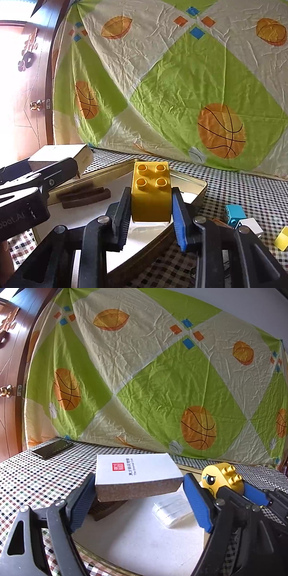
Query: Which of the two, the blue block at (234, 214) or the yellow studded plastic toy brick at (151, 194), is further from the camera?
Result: The blue block
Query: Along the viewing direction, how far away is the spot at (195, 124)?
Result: Roughly 16.4 inches
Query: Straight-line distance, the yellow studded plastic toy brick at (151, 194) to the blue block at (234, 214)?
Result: Roughly 7.3 inches
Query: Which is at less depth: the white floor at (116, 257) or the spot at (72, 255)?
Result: The spot at (72, 255)
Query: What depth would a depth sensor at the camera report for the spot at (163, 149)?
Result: Roughly 20.1 inches
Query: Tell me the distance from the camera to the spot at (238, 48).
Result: Roughly 12.1 inches
